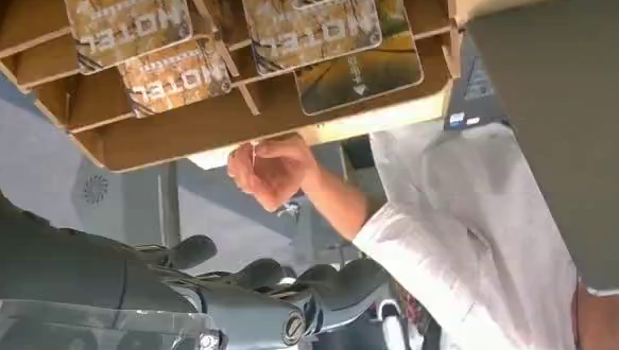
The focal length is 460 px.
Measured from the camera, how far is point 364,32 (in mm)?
198

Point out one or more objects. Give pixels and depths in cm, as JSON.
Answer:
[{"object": "rack", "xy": [183, 132], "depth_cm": 25.2}, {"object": "cards", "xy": [125, 5], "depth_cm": 18.4}]

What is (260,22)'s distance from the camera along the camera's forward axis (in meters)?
0.202

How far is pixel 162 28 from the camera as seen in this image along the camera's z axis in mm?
183

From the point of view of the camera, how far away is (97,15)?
18.6 centimetres

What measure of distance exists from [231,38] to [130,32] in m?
0.046

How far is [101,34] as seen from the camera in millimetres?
186

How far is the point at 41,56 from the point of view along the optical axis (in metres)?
0.205

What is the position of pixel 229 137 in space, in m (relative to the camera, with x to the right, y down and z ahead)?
(-0.043, -0.020, 0.244)

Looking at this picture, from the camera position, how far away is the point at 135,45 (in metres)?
0.184

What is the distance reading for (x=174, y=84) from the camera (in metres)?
0.223

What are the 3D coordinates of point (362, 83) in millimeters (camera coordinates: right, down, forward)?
(24, -42, 211)
